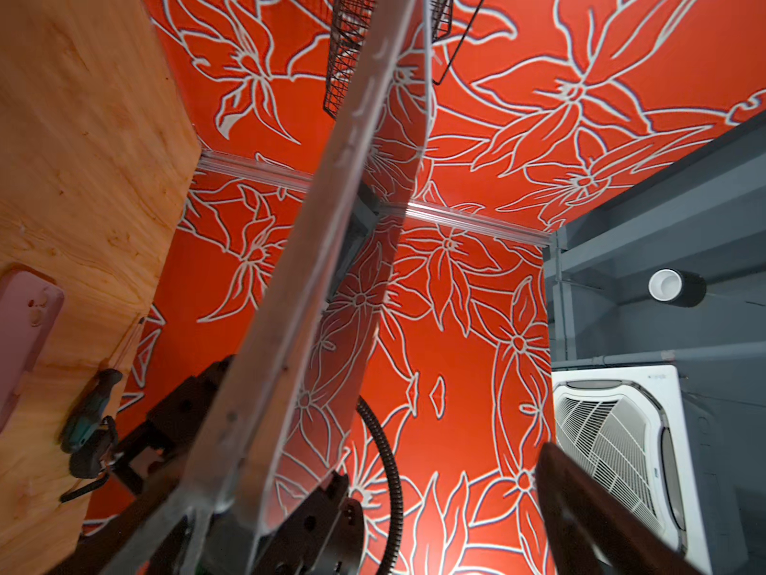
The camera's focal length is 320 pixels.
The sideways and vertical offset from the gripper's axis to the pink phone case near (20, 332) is 36 cm left and 11 cm down.
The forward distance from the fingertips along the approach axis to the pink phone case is 22 cm.
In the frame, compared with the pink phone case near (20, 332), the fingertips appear lower.
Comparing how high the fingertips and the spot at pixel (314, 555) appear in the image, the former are higher.
